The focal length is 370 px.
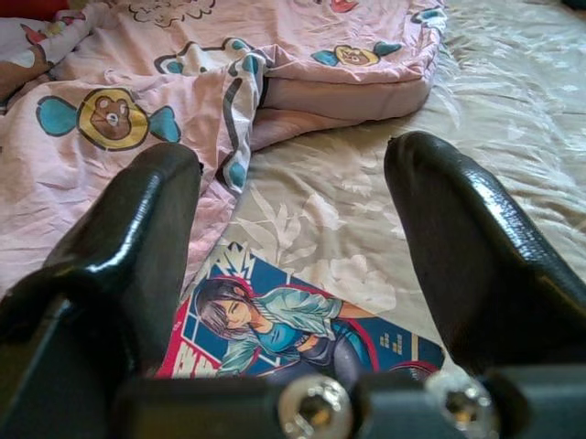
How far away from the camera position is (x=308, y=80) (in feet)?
1.519

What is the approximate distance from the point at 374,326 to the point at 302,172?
206mm

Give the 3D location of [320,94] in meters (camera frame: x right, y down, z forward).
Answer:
(0.040, -0.158, 0.469)

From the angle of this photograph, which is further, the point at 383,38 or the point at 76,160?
the point at 383,38

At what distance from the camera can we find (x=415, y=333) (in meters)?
0.326

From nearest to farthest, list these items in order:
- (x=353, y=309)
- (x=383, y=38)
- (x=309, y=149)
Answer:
(x=353, y=309) → (x=309, y=149) → (x=383, y=38)

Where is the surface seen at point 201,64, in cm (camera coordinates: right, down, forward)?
(-13.2, -23.0, 54.9)

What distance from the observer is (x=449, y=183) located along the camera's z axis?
6.7cm

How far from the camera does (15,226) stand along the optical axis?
11.69 inches

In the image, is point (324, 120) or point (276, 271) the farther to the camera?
point (324, 120)

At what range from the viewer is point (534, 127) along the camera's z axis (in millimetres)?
540

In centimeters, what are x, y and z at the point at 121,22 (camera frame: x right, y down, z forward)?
(-29.3, -34.0, 63.4)

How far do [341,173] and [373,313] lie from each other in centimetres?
18.4

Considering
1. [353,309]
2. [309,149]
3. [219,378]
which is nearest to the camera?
[219,378]

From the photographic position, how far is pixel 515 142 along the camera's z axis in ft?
1.692

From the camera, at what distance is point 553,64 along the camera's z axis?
26.13 inches

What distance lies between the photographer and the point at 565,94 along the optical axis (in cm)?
60.2

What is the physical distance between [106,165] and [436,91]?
19.84 inches

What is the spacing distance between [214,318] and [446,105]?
0.478m

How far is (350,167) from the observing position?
0.457 meters

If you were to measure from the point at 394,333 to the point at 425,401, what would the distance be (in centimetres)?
28.6

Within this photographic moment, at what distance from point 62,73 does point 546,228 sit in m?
0.662

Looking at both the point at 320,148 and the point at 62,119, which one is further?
the point at 320,148
